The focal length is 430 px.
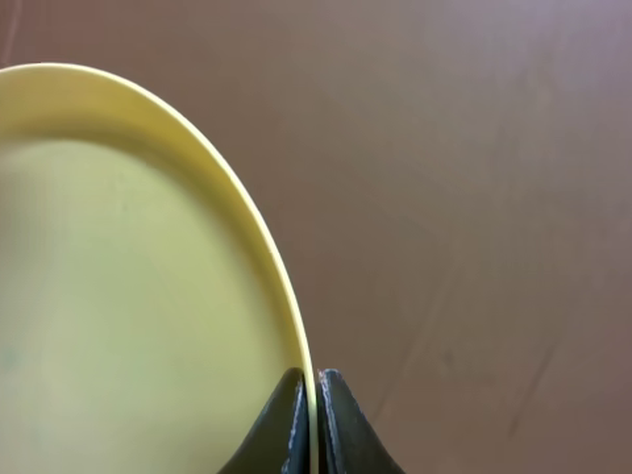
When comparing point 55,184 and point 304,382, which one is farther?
point 55,184

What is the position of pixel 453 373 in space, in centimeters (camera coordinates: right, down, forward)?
(15.8, 15.6, 49.0)

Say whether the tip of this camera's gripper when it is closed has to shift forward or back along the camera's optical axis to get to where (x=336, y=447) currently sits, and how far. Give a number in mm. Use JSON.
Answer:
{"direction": "back", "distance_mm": 34}

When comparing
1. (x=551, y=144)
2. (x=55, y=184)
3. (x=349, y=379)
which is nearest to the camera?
(x=55, y=184)

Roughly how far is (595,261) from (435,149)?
20.3 centimetres

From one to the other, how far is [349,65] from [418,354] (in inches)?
13.34

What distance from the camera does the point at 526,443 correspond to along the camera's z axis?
1.583 feet

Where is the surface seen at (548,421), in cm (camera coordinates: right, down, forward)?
(25.8, 20.6, 47.4)

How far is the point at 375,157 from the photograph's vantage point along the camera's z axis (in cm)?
48.1

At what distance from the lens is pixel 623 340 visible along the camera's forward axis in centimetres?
44.8

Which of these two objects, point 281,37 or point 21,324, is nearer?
point 21,324

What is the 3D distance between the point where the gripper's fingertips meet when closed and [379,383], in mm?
445

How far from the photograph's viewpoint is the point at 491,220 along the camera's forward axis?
0.462 meters

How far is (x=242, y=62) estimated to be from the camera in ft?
1.646

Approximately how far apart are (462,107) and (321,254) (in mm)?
225

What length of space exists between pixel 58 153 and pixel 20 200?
2.3 cm

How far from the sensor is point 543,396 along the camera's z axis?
472mm

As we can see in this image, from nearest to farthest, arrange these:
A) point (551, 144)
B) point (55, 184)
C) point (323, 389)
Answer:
point (323, 389), point (55, 184), point (551, 144)

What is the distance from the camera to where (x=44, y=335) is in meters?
0.140

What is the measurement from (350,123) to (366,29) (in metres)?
0.103

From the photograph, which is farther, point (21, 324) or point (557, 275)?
point (557, 275)

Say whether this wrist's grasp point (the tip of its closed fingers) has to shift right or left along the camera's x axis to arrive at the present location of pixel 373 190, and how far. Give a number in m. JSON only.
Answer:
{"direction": "right", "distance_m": 0.066}

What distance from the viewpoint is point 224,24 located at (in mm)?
502

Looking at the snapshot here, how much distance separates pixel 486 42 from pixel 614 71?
12.7 cm

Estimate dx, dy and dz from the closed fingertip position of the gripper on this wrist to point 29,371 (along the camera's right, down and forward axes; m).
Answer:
(-0.095, 0.011, 0.046)

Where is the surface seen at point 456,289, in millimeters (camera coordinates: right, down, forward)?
(156, 58, 478)

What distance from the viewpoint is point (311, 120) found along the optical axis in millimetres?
491
